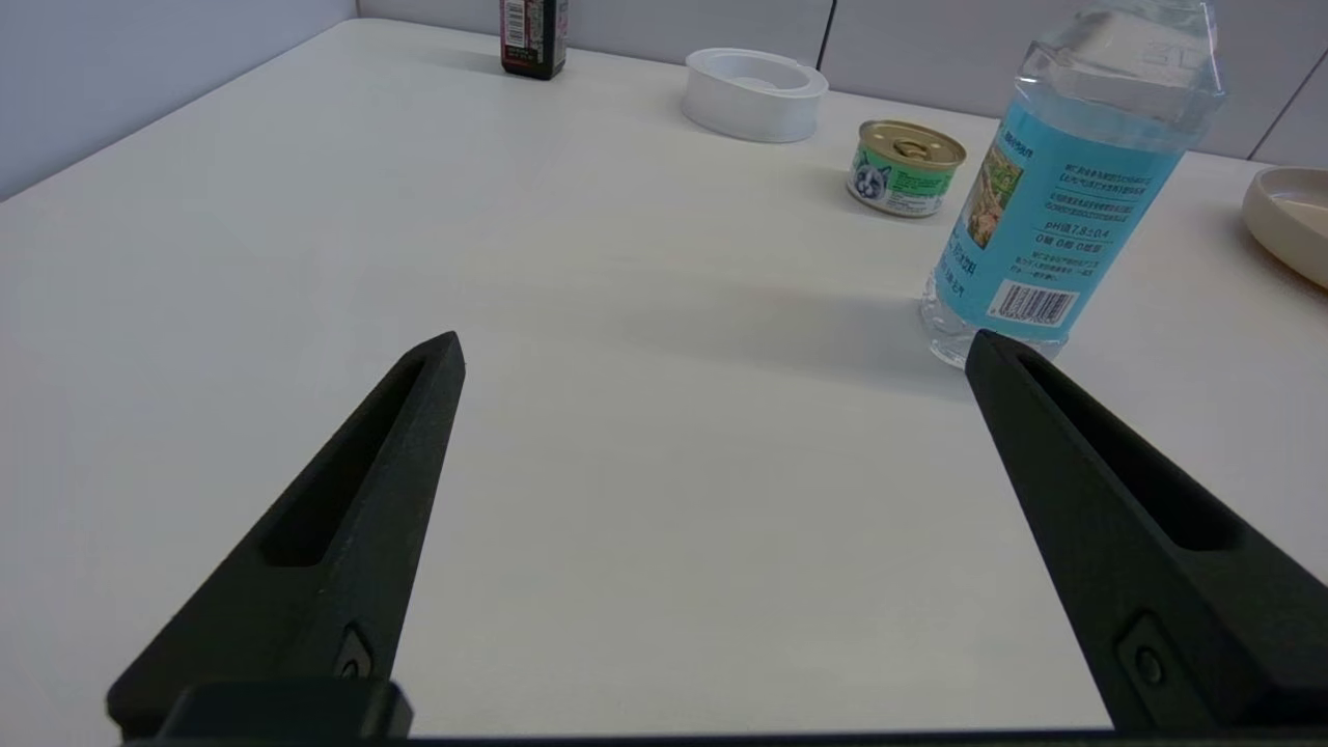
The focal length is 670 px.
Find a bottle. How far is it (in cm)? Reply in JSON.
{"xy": [1069, 187], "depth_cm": 23.8}
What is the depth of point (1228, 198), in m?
0.523
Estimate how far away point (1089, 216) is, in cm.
24.3
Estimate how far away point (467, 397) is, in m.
0.248
